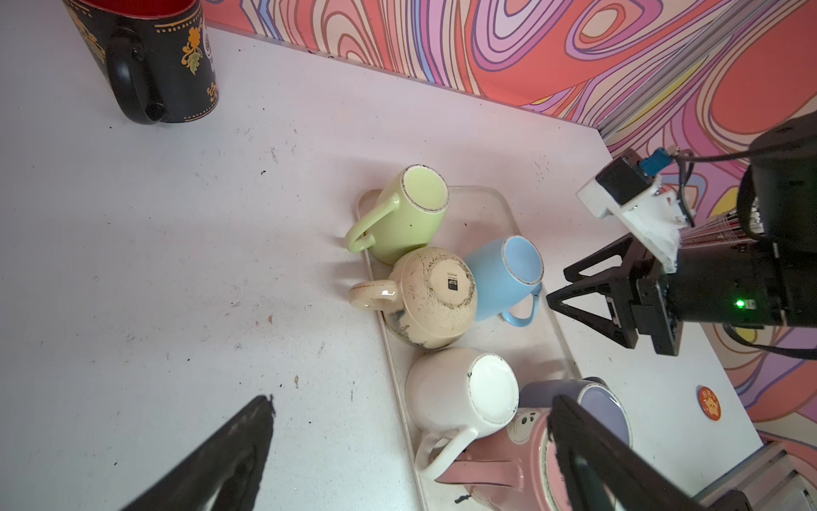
For the fingertips to meet the pink mug at <506, 469>, what sideways, vertical and forward/back shift is required? Use cm.
7.7 cm to the right, 15.9 cm down, 6.7 cm forward
What is the projected distance from the fingertips to the blue mug at <506, 267> along the approach direction? Use cm.
20.1 cm
What is the separation between the fingertips and the beige mug at <427, 297>? Use cm.
17.5 cm
What's the forward offset of the tray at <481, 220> from the fingertips along the tool axis? Use cm.
37.0 cm
